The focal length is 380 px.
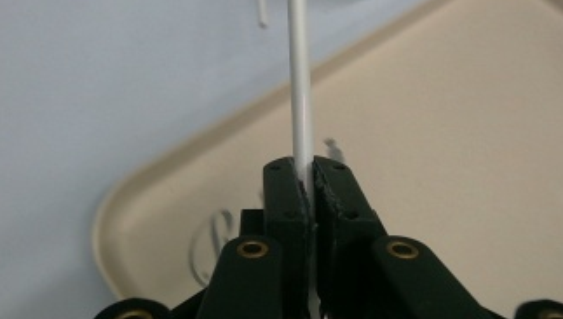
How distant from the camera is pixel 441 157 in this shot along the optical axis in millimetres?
225

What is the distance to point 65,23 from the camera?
22.7 cm

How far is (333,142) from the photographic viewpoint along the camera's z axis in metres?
0.22

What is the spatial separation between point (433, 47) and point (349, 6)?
2.61 inches

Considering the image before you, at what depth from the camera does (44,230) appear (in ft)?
0.56

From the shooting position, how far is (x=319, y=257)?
82 millimetres

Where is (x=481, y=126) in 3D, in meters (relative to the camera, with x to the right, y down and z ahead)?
(0.126, -0.021, 0.241)

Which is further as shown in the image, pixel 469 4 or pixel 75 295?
pixel 469 4

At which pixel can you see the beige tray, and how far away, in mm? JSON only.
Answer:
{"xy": [478, 103], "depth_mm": 250}

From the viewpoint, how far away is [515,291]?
0.637 ft

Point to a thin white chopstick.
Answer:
[298,79]

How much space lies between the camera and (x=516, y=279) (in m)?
0.20

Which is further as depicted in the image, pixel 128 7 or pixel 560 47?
pixel 560 47

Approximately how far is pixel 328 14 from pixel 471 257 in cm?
18.1

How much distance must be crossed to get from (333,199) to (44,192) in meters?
0.16

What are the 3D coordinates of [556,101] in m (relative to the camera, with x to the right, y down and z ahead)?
(0.188, -0.039, 0.263)

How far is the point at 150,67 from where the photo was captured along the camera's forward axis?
8.76 inches

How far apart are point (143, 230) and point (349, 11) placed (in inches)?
8.09

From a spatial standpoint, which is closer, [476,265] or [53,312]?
[53,312]
